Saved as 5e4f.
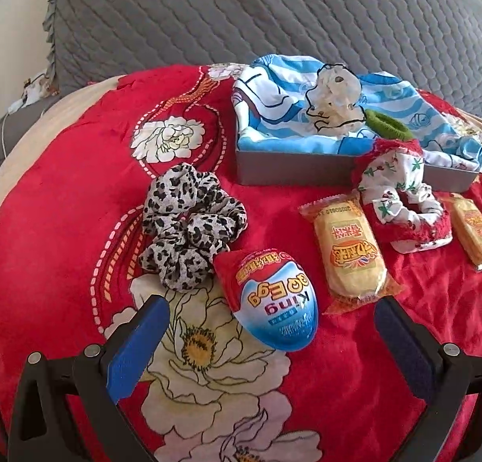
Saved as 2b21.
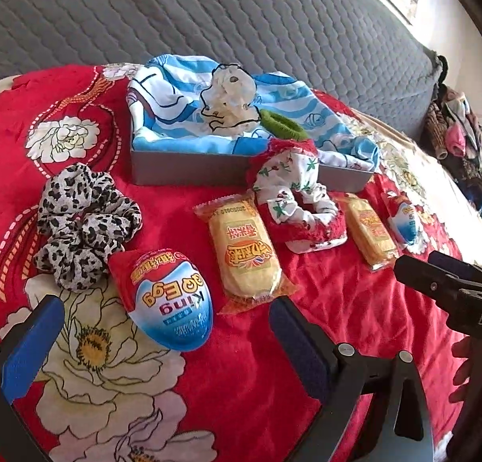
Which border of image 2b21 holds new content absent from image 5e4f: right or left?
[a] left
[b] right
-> [b] right
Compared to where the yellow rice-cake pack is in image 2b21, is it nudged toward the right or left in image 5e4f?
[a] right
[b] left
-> [a] right
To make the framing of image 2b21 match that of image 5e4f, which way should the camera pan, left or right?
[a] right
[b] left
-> [b] left
